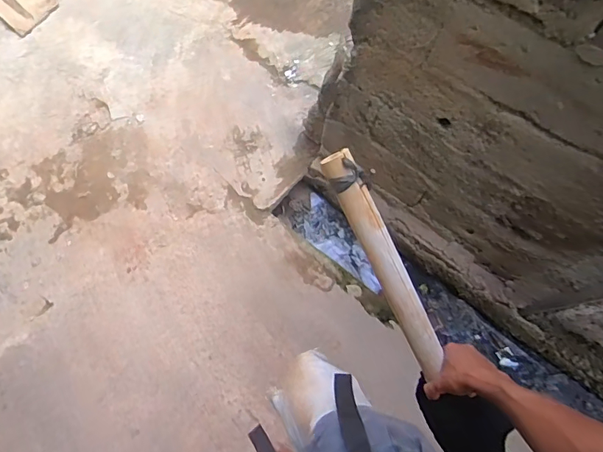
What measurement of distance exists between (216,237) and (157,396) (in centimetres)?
57.6

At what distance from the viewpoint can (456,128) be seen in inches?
42.67

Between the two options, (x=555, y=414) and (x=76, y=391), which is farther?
(x=76, y=391)

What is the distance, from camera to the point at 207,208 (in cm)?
160.9

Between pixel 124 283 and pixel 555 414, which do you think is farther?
pixel 124 283

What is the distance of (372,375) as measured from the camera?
55.99 inches

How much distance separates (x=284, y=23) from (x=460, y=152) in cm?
118.3

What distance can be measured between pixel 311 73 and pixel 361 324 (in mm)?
1051

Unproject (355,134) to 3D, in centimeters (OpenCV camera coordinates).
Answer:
(16.3, -28.7, 137.3)

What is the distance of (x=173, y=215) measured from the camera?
1.597m

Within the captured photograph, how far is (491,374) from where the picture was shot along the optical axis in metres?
0.635

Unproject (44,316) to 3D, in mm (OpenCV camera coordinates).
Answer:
(-908, 319, 1430)

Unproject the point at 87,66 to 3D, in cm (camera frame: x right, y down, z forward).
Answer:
(-93.2, -69.4, 176.0)

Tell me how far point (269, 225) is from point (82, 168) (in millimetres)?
795

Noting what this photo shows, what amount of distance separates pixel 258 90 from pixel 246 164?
0.340 meters

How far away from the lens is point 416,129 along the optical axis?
1187mm

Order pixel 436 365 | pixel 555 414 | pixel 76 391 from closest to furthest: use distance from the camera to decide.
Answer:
pixel 555 414 < pixel 436 365 < pixel 76 391

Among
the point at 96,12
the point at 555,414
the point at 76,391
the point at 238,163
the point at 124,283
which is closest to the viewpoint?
the point at 555,414

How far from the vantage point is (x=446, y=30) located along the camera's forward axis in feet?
2.893

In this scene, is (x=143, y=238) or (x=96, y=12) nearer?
(x=143, y=238)

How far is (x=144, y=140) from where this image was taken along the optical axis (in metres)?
1.685

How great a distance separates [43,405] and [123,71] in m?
1.329

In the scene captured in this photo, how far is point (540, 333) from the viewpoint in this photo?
1.542 m
